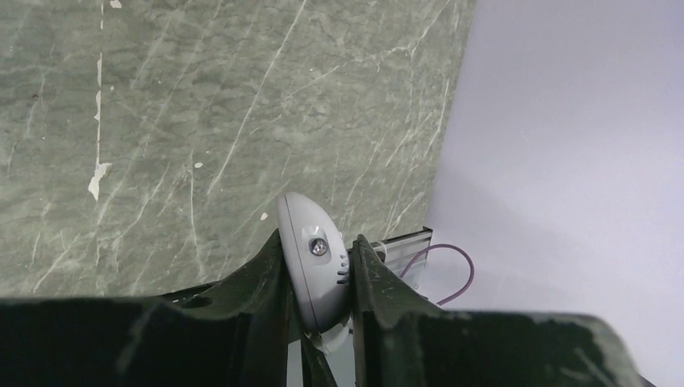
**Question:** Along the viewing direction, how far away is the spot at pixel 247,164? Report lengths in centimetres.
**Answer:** 38.0cm

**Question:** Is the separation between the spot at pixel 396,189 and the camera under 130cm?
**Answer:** Yes

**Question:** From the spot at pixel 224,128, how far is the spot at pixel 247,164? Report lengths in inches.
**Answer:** 1.9in

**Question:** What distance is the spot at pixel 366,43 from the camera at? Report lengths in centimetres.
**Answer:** 46.4cm

